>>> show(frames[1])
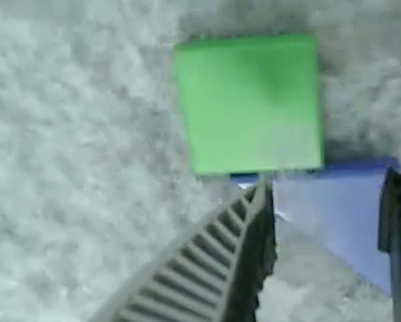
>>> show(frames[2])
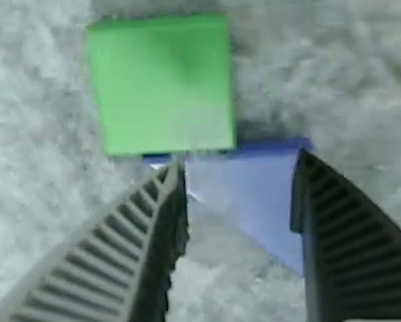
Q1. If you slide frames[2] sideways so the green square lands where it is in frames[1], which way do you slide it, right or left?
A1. right

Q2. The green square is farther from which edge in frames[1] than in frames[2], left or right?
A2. left

